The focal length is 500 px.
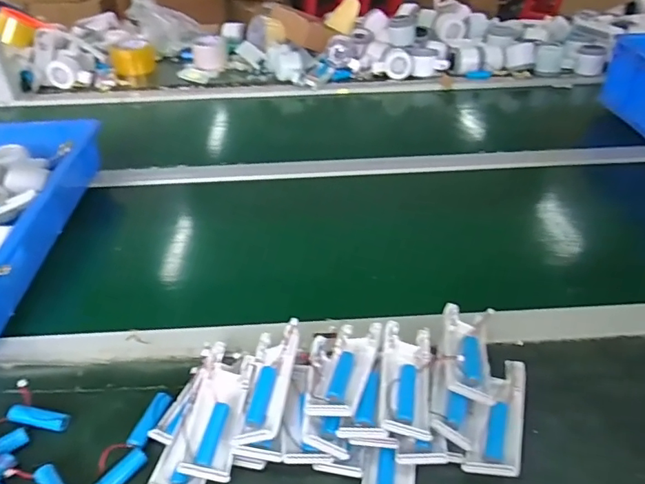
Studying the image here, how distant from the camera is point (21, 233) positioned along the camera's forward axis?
1.763ft

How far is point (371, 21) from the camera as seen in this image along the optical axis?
1139 millimetres

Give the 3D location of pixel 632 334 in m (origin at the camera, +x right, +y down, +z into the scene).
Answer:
(0.308, 0.092, 0.500)

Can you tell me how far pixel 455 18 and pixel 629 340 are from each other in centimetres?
80.6

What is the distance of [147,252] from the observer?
0.827 meters

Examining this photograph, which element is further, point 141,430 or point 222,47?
point 222,47

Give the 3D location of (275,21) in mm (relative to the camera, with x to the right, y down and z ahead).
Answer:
(-103, -489, 1116)

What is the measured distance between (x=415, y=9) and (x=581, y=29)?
1.252 ft

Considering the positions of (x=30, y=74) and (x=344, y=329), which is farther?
(x=30, y=74)

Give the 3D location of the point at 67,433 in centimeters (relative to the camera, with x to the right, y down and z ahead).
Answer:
(-22.1, 16.6, 43.5)

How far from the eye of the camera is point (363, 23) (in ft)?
3.783

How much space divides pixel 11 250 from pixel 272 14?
0.815 metres

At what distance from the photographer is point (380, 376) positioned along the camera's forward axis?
0.416 metres

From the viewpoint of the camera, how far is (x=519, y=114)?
3.684 ft

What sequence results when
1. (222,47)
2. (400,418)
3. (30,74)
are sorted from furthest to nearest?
1. (222,47)
2. (30,74)
3. (400,418)

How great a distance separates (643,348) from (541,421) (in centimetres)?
15.1

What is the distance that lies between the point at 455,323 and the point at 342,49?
2.479ft

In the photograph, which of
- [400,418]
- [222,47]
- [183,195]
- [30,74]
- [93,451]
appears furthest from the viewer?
[222,47]

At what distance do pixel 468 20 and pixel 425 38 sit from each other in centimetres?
9.5

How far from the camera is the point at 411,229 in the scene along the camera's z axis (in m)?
1.022

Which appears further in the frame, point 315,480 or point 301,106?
point 301,106

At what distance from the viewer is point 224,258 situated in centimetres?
85.8

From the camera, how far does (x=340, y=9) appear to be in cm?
115.9
